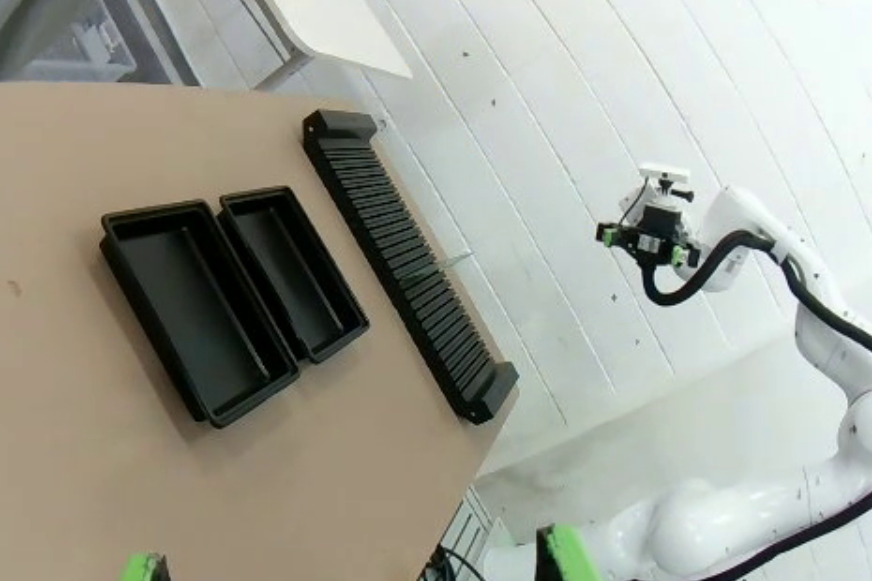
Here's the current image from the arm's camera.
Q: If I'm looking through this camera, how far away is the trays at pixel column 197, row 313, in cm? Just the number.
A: 58.3
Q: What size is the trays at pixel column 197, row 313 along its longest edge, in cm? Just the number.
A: 19.1
